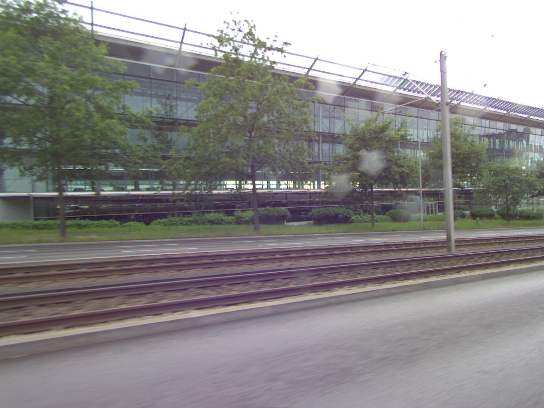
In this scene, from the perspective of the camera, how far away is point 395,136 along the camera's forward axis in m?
27.1

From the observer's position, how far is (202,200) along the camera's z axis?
23919mm

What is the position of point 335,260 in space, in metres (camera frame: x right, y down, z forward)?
(1.83, 1.57, 9.60)

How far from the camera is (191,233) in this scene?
70.2ft

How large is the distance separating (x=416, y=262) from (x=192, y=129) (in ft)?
56.5

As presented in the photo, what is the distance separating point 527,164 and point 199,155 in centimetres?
4091

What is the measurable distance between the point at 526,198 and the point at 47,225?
53.5 meters

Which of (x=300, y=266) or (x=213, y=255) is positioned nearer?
(x=300, y=266)

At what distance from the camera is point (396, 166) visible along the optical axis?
2775 centimetres

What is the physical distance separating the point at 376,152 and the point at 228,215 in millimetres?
14094

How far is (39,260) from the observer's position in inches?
365

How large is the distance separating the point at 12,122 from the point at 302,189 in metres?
31.5

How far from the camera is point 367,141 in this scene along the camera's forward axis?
28.3 metres

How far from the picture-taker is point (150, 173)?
34097 millimetres

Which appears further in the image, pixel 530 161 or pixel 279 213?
pixel 530 161

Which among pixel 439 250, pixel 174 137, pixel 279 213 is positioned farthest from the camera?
pixel 279 213

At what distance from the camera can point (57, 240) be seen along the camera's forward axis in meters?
17.7

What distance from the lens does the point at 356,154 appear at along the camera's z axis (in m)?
28.2

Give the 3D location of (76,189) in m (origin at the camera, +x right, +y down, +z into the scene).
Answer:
(-16.81, -1.17, 29.20)

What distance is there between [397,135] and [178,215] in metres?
20.1

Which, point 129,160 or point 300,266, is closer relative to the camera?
point 300,266

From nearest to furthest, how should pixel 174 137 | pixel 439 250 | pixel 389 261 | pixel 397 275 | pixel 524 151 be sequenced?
pixel 397 275
pixel 389 261
pixel 439 250
pixel 174 137
pixel 524 151

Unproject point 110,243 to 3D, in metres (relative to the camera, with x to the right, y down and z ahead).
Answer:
(-7.59, 1.82, 15.91)
